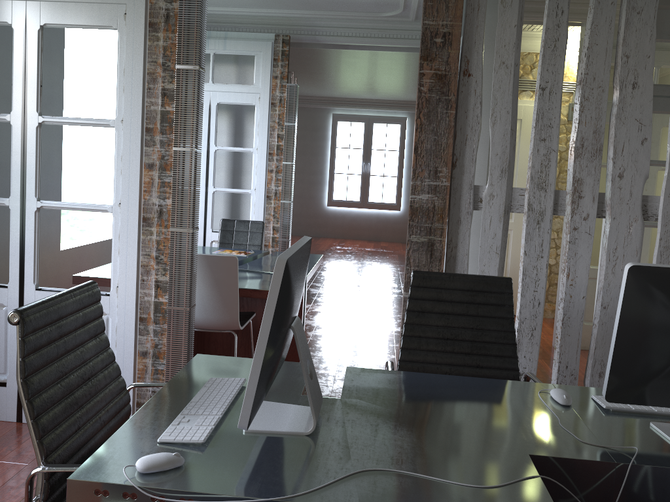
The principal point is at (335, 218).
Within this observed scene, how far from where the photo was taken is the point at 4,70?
2942 millimetres

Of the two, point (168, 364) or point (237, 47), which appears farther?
point (237, 47)

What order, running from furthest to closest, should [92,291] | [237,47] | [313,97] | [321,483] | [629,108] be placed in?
[313,97] → [237,47] → [629,108] → [92,291] → [321,483]

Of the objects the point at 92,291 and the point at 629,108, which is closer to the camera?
the point at 92,291

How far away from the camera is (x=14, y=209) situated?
2.98 m

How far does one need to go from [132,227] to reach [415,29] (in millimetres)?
4105

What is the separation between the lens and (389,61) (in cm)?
803

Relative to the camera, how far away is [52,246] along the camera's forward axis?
2991mm

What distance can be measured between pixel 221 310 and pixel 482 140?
1729 mm

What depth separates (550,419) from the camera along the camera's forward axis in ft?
5.54

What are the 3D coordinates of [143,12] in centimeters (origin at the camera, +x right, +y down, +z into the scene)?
(-94, -101, 283)

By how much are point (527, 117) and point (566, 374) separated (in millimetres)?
3858

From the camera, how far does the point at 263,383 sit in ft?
4.48

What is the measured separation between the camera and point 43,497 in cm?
144

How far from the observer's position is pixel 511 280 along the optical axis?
240 centimetres

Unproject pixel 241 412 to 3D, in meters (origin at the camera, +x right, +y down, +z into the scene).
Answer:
(-0.21, 0.45, 1.34)

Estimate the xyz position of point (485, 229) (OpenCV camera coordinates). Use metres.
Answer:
(0.70, 0.05, 2.72)

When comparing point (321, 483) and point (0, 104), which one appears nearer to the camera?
point (321, 483)

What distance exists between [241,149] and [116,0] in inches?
125

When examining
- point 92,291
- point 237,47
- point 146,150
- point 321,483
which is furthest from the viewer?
point 237,47

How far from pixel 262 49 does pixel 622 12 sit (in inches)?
155

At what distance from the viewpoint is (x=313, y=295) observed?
6.66 meters

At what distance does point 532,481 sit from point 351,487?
0.42 meters
